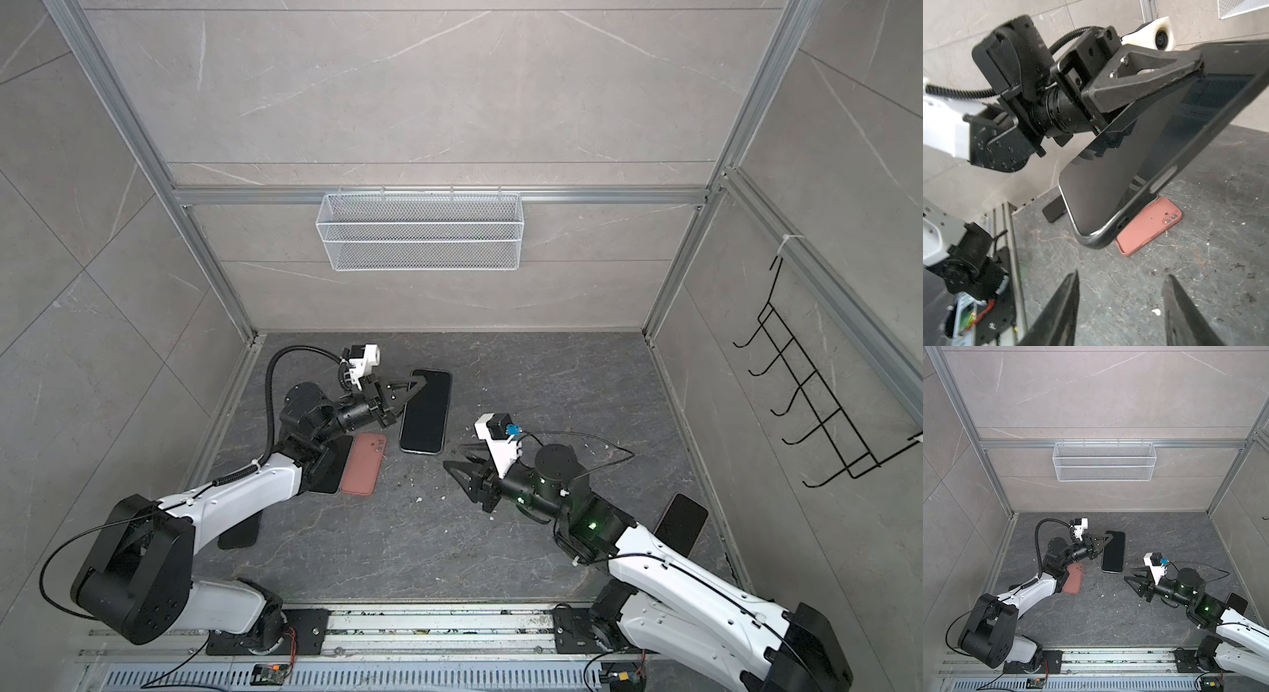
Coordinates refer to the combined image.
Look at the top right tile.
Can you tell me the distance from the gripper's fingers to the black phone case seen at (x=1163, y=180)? approx. 51 mm
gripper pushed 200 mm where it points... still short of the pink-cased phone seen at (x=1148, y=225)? yes
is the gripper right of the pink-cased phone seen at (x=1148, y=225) no
